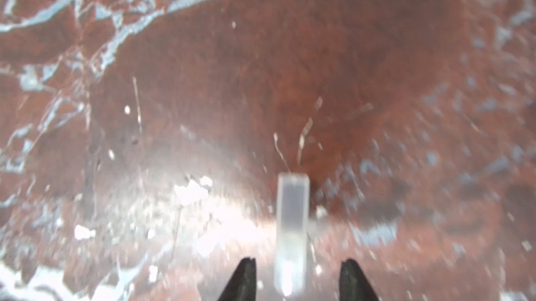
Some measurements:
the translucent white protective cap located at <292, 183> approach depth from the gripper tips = 22 millimeters
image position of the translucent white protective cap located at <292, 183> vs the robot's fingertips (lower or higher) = higher
